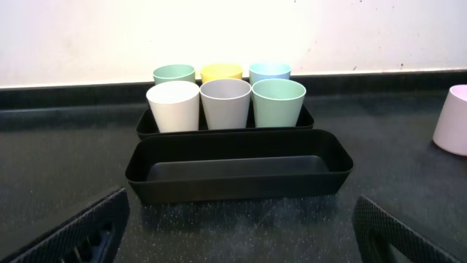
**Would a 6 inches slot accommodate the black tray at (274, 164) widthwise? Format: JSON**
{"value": true}

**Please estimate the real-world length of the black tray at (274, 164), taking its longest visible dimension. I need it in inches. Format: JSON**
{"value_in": 11.2}

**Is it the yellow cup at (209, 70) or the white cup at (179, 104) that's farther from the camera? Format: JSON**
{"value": "yellow cup"}

